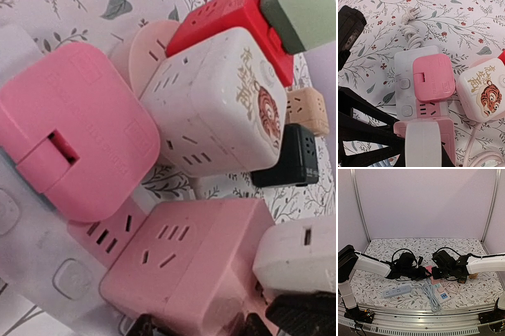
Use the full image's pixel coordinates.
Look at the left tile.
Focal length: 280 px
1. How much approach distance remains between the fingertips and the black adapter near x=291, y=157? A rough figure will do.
Still 18 cm.
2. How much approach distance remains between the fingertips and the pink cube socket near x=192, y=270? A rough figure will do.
Still 1 cm.
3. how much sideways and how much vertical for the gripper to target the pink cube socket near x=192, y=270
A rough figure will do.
Move the gripper 0 cm left and 2 cm up.
